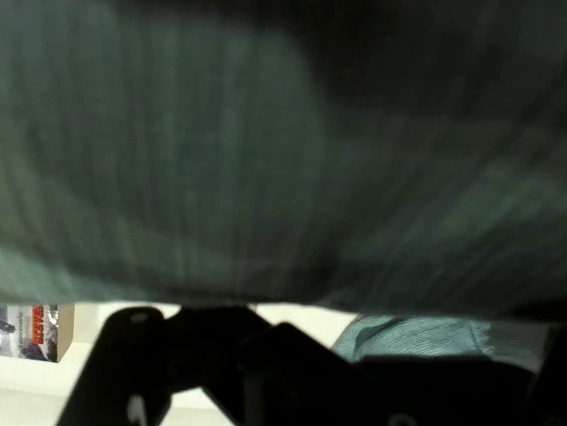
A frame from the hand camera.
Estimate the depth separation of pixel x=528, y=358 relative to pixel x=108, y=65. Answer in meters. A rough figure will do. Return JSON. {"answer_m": 0.23}
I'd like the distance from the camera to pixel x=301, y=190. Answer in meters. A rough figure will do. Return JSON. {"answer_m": 0.06}
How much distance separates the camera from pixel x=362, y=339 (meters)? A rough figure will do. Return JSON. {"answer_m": 0.32}
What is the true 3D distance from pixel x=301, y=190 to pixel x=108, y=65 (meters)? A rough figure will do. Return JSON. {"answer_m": 0.03}
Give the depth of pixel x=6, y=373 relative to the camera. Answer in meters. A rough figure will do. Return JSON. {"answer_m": 0.36}
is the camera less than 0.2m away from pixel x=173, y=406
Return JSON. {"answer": false}
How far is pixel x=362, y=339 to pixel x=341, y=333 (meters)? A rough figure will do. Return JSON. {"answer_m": 0.02}
